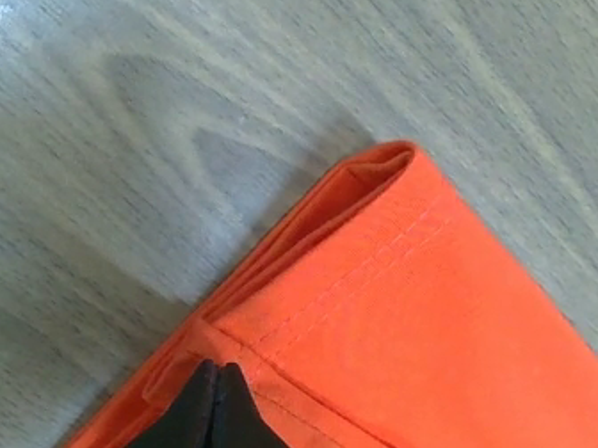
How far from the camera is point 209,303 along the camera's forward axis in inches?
6.22

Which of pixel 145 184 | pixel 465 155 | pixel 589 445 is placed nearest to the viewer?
pixel 145 184

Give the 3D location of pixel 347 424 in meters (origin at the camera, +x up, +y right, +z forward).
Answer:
(-0.051, 0.012, 0.174)

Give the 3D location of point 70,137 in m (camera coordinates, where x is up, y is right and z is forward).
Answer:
(0.018, -0.048, 0.144)

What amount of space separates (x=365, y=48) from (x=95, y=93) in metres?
0.061

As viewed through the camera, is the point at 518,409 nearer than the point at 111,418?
No

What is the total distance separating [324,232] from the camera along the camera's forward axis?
15.8cm

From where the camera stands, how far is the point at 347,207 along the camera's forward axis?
16.3 cm

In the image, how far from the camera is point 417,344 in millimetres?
173

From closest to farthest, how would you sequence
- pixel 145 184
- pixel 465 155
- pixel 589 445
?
1. pixel 145 184
2. pixel 465 155
3. pixel 589 445

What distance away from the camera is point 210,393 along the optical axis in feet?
0.395

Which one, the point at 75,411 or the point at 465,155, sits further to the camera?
the point at 465,155

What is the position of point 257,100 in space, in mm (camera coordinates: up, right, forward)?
(27, -9, 156)

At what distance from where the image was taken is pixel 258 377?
16.2 cm

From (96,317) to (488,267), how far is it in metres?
0.095

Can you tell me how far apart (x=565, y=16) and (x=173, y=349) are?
0.123 m

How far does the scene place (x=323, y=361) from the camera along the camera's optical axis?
16.7 centimetres

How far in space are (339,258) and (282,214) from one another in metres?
0.017

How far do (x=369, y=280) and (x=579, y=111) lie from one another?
0.070 meters

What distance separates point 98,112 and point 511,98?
0.099 meters

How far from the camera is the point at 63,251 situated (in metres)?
0.148

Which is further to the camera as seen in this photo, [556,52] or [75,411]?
[556,52]

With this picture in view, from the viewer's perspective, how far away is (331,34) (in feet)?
0.523
